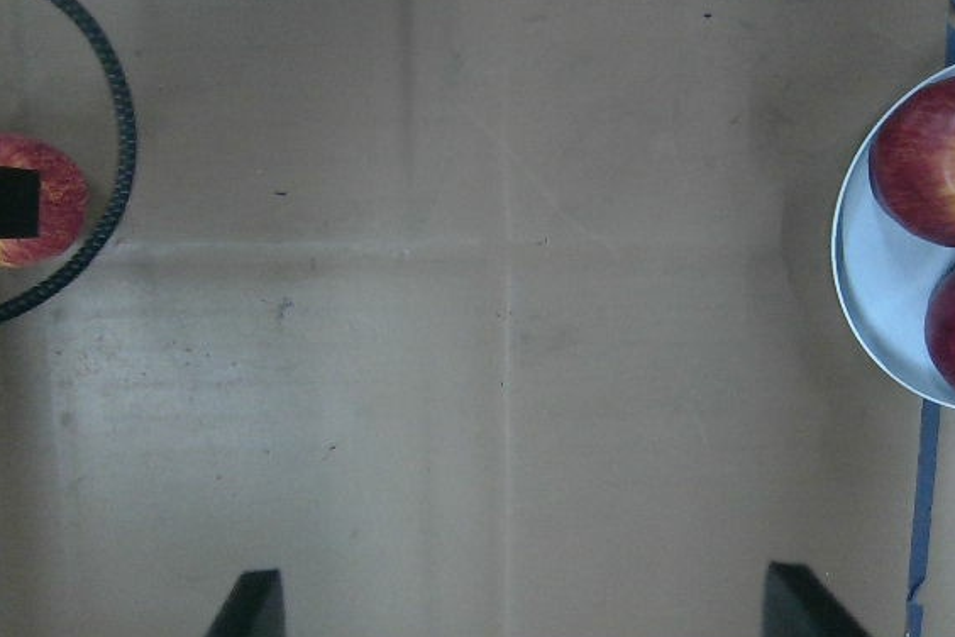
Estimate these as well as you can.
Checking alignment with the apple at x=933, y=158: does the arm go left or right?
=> right
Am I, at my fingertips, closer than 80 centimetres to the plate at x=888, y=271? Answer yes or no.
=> yes
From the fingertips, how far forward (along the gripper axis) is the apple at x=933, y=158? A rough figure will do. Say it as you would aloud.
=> twenty centimetres
